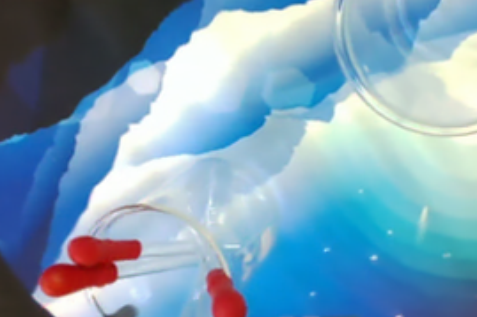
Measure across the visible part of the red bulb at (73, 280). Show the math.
Physical span ≈ 3.2 cm
Edge pixels: (39, 280), (114, 280)
Apparent span = 114 - 39 = 75 px
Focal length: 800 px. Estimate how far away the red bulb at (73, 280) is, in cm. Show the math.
Distance = focal length × physical span / apparent span = 800 × 3.2 / 75 = 34.1 cm
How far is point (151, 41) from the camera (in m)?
0.42
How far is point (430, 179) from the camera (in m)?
0.40
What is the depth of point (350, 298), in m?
0.43
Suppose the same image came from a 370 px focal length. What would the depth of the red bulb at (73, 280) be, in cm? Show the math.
Distance = focal length × physical span / apparent span = 370 × 3.2 / 75 = 15.8 cm
